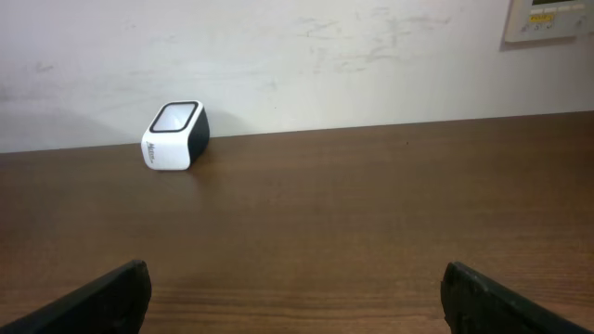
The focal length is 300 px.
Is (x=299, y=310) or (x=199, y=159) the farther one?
(x=199, y=159)

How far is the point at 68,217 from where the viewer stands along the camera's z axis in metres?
0.441

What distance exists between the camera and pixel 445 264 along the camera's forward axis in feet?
0.980

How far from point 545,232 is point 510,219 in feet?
0.109

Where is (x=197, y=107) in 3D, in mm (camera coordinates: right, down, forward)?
(-180, -110, 558)

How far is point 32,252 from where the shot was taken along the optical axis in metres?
0.380

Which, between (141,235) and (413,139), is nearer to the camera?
(141,235)

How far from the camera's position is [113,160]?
602mm

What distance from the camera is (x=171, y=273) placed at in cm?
32.7

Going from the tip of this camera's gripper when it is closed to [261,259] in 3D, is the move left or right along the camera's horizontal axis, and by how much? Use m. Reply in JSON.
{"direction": "left", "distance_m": 0.036}

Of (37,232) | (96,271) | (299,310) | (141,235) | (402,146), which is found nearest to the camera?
(299,310)

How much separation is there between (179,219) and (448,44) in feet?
1.758

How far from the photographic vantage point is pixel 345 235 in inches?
13.77

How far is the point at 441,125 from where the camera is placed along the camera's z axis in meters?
0.586

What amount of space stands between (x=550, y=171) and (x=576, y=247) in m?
0.160

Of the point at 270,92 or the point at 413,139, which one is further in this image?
the point at 270,92

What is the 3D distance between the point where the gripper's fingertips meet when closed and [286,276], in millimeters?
226

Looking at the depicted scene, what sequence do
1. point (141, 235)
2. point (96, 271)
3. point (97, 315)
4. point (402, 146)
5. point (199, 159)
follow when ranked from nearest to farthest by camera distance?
point (97, 315)
point (96, 271)
point (141, 235)
point (402, 146)
point (199, 159)

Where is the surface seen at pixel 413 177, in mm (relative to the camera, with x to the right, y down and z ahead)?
(174, 17, 440)

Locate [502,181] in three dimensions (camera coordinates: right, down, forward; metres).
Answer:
(0.285, 0.021, 0.409)

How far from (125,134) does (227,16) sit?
0.346m

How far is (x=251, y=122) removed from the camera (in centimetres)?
63.1

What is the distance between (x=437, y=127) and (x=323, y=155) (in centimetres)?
23.8

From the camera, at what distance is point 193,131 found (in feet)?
1.739

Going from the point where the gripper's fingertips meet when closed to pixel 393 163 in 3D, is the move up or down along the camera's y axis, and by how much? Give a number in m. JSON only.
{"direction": "up", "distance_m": 0.039}

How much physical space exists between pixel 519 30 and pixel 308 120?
40.0 centimetres

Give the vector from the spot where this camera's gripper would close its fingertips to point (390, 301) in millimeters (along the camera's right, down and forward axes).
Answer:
(87, 88, 176)
